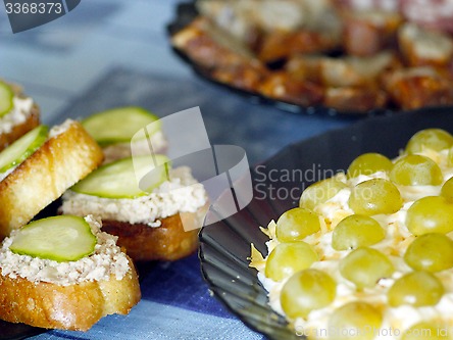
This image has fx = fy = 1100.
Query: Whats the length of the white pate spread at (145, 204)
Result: 0.060 m
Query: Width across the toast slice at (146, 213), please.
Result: 0.058 m
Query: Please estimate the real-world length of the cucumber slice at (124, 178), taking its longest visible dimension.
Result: 0.042 m
